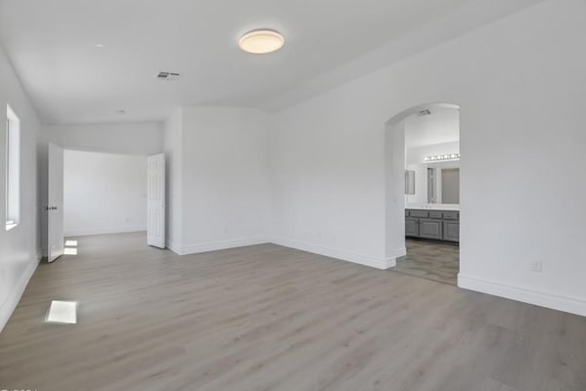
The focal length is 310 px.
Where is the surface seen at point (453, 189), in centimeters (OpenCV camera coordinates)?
(384, -15, 731)

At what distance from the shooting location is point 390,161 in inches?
178

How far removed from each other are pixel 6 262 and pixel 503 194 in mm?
4970

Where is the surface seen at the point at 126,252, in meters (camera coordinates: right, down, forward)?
(-3.22, 1.11, 5.98)

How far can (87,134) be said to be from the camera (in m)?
6.40

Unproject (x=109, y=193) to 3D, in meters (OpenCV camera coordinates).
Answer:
(-5.36, -0.07, 9.01)

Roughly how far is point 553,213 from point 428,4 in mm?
2316

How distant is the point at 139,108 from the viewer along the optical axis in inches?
218

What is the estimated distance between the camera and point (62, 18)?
2.58 m

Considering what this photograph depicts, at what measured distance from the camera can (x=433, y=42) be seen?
3643mm

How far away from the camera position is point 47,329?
2.61 m

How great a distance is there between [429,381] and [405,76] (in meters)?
3.64

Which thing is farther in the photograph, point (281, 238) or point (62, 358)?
point (281, 238)

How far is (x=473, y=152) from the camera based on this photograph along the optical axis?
3485 mm

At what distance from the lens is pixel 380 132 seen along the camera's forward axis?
4490 mm

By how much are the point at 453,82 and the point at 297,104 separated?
3005 mm

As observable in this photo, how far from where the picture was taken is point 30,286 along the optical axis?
151 inches

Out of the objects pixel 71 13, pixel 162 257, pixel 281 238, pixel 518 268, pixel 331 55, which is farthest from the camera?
pixel 281 238

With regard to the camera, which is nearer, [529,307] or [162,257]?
[529,307]

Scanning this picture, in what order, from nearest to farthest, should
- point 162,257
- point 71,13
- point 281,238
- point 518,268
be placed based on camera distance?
point 71,13, point 518,268, point 162,257, point 281,238

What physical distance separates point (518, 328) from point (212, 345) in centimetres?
248

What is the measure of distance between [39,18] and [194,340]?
9.54ft

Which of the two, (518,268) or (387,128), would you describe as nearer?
(518,268)
